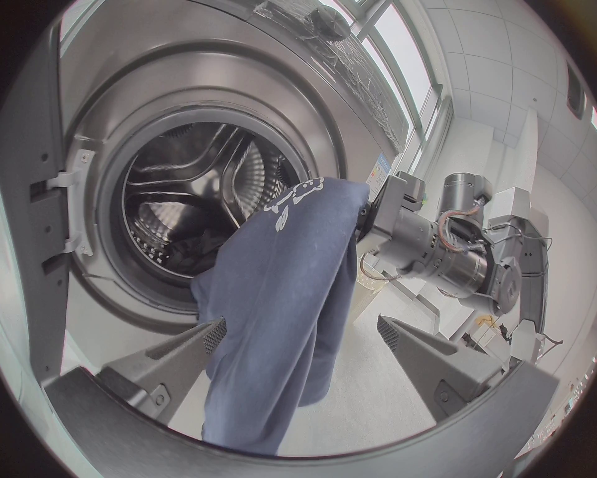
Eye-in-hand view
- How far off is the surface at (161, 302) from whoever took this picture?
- Around 20.6 centimetres.
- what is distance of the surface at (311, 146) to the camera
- Around 21.7 centimetres.
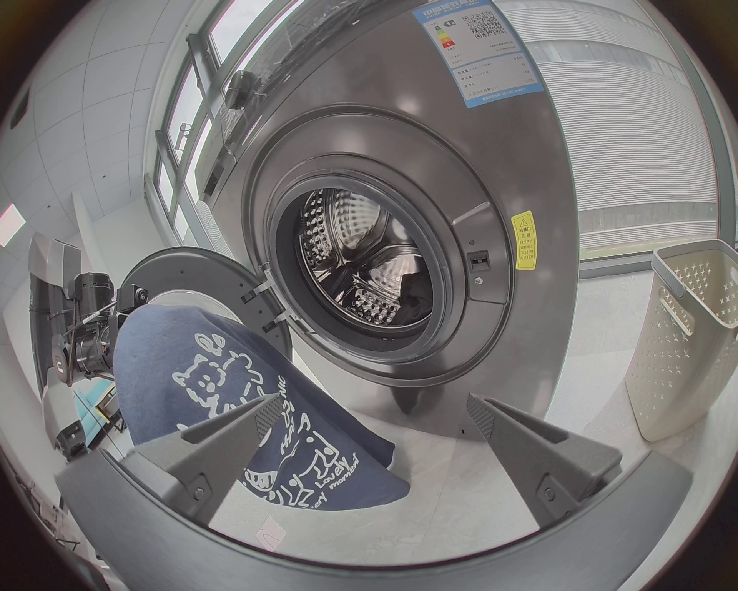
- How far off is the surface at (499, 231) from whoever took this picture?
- Around 16.2 centimetres.
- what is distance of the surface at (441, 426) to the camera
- Around 40.8 centimetres.
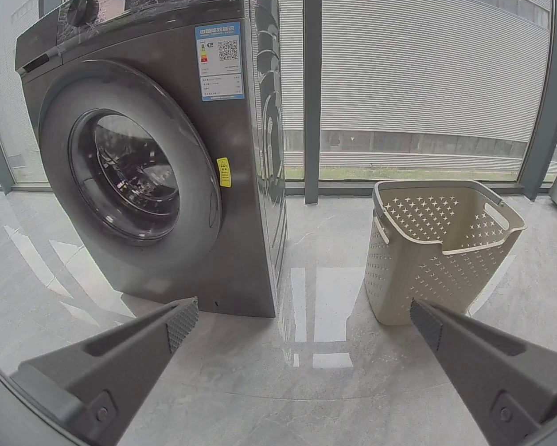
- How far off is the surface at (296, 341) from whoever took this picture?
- Around 62.4 centimetres.
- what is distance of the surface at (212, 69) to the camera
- Around 27.9 centimetres.
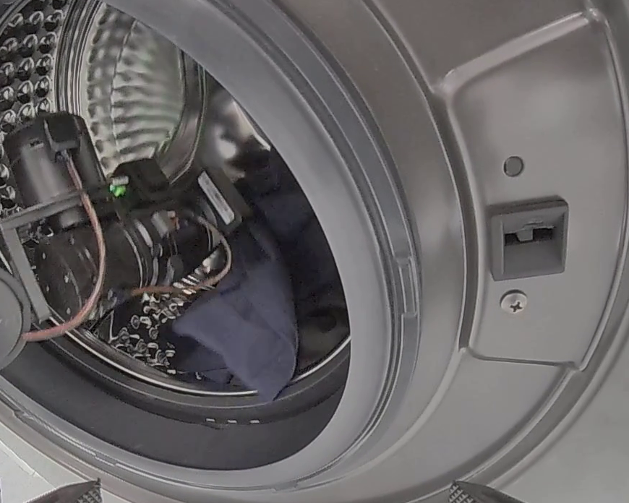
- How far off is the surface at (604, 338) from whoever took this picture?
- Around 10.4 centimetres.
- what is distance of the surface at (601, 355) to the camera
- Around 10.6 centimetres.
